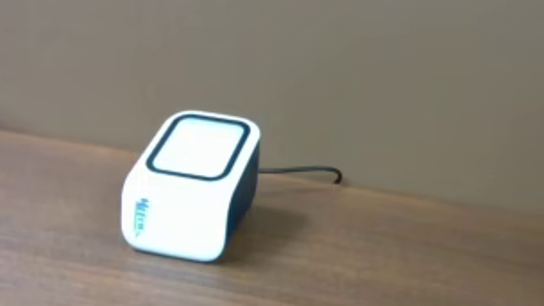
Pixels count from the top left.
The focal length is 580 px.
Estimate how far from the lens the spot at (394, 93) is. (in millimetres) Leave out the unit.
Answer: 591
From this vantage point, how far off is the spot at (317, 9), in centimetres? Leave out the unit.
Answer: 58.7
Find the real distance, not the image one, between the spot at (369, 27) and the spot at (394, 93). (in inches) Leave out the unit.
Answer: 2.8
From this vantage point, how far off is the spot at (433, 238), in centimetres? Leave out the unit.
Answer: 52.9
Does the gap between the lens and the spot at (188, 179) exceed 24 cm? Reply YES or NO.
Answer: YES
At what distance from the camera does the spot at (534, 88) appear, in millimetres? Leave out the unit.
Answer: 545
